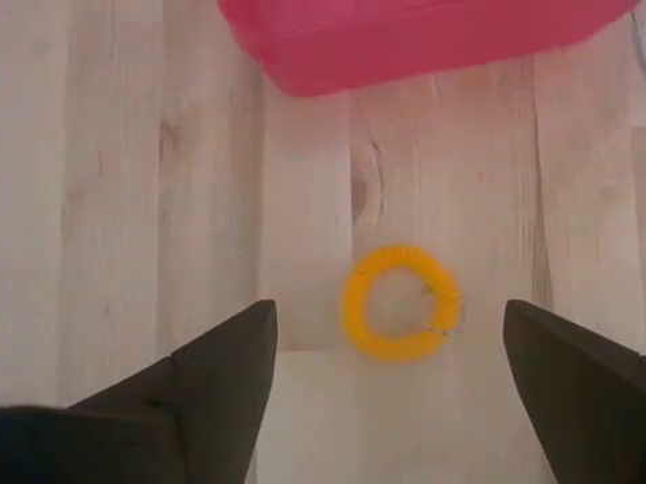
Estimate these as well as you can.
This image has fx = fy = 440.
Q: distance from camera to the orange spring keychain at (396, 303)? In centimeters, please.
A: roughly 20.2 cm
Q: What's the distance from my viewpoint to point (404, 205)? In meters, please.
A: roughly 0.208 m
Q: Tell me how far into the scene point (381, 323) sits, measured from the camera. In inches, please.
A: roughly 7.9 in
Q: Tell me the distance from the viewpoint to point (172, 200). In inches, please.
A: roughly 8.5 in
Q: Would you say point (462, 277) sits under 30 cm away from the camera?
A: yep
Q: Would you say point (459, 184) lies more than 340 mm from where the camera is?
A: nope
